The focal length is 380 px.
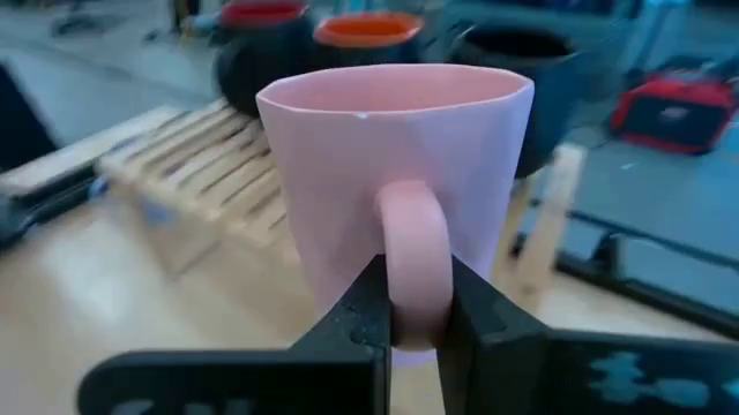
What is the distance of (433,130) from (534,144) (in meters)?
0.205

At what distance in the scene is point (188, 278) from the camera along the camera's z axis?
46.3 centimetres

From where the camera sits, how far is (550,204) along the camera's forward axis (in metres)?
0.294

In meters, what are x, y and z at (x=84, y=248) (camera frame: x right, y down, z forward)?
(-0.388, 0.054, 0.506)

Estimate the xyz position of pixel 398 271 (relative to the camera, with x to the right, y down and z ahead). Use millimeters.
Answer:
(6, 13, 78)

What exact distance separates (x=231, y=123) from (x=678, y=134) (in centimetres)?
263.8

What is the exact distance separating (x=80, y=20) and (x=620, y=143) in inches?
216.41

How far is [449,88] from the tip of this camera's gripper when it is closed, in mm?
86

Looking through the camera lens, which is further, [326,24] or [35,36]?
[35,36]

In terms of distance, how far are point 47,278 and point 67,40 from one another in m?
4.821

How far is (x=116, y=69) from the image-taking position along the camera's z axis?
3278 millimetres

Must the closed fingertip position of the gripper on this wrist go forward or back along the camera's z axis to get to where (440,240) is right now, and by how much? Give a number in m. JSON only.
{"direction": "back", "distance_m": 0.027}

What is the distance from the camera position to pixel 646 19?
2.597 meters

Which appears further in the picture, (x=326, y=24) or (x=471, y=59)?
(x=326, y=24)

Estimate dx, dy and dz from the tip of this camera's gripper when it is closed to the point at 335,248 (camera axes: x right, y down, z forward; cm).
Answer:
(-2.1, -0.6, 0.6)

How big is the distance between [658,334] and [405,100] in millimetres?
405

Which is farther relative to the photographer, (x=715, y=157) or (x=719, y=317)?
(x=715, y=157)

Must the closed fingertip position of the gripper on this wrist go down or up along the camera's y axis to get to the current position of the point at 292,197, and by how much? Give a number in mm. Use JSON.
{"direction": "up", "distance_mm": 22}

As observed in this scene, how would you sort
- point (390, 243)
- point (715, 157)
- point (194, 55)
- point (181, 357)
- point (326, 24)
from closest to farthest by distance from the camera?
point (181, 357) < point (390, 243) < point (326, 24) < point (715, 157) < point (194, 55)

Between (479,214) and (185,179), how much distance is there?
0.299 m

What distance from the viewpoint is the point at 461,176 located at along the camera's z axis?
0.324ft

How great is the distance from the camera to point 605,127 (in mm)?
2452

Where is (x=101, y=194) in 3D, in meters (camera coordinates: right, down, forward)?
(-0.429, -0.023, 0.593)

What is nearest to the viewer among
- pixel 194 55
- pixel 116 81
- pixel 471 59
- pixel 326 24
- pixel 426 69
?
pixel 426 69

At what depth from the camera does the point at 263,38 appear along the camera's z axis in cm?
33.3

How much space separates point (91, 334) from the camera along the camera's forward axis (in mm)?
405

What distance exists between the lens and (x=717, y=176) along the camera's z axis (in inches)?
79.31
